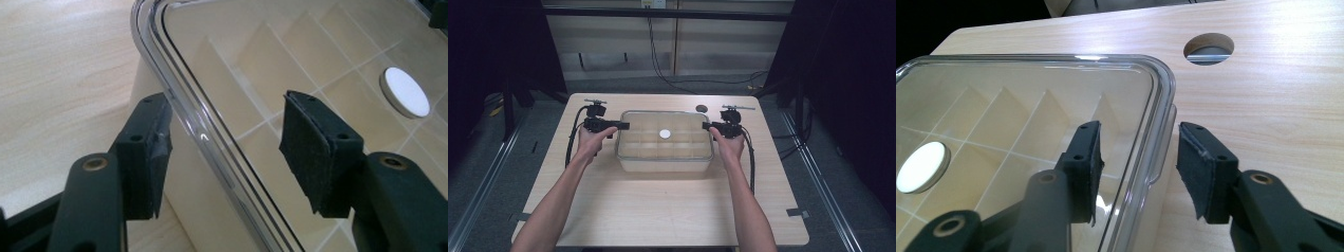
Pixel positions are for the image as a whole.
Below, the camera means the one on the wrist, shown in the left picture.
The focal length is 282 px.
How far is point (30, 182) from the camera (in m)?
0.141
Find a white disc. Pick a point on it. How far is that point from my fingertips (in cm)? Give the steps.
Where the fingertips would meet: at (225, 112), depth ≈ 11.2 cm
White disc: at (405, 91), depth ≈ 17.3 cm
Ahead = object depth - fingertip depth = 17.3 - 11.2 = 6.1 cm
Right of the fingertips ≈ 11.8 cm
Down from the fingertips ≈ -0.9 cm
Straight-line distance = sqrt(ahead^2 + right^2 + down^2) = sqrt(6.1^2 + 11.8^2 + (-0.9)^2) = 13.3 cm
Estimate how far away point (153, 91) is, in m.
0.115
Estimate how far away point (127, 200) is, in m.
0.073
